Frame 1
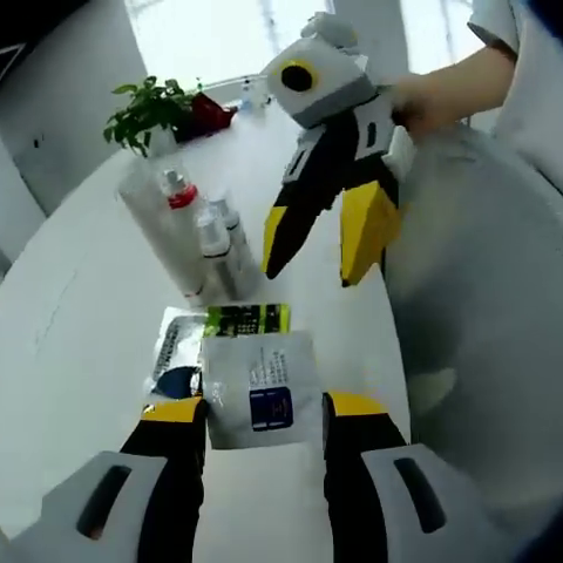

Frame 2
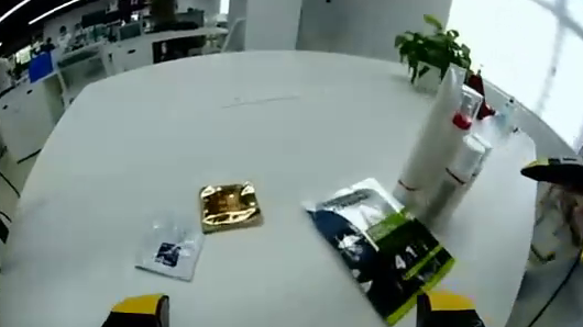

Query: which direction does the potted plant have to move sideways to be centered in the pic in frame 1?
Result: right
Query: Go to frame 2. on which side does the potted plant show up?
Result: right
